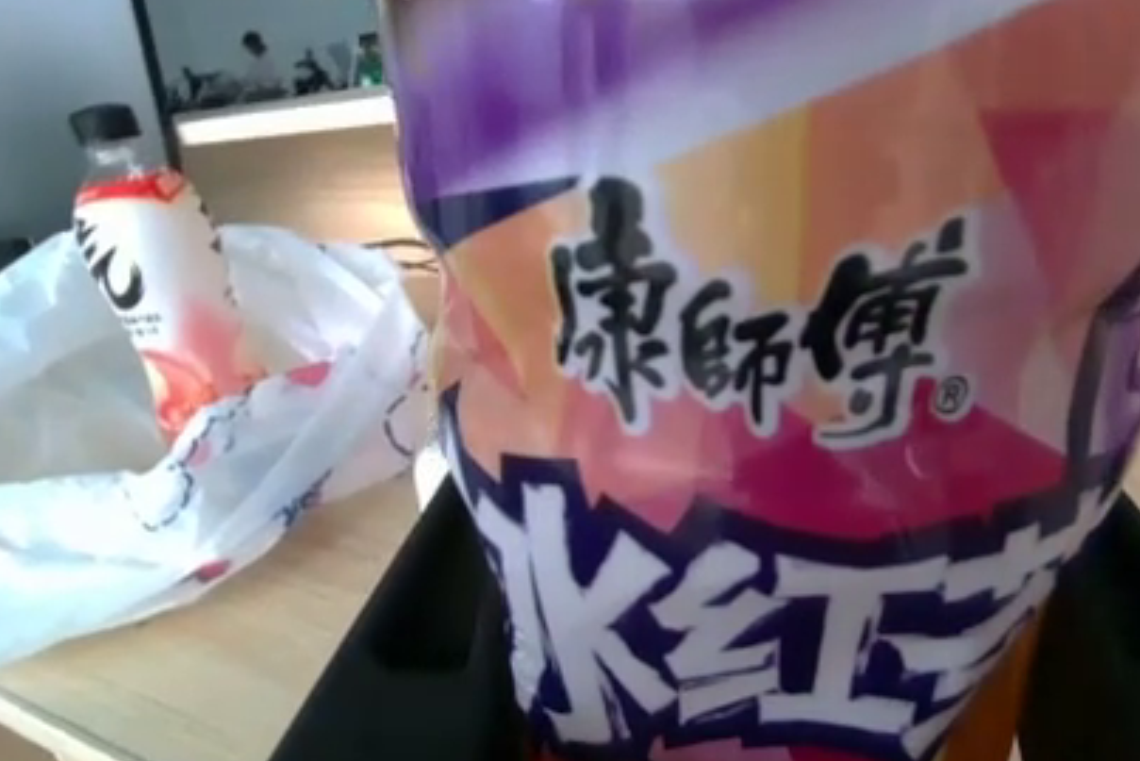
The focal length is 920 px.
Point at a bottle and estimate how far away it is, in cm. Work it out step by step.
Position in the image: (148, 239)
Edge pixels: (100, 287), (215, 234)
Span in the image = √((215 − 100)² + (287 − 234)²) = 127 px
True span ≈ 6.4 cm
Distance = focal length × true span ÷ span in the image = 920 × 6.4 ÷ 127 = 46.4 cm
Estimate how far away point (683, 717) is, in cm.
7.3
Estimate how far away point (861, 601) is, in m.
0.068
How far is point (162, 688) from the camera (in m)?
0.373
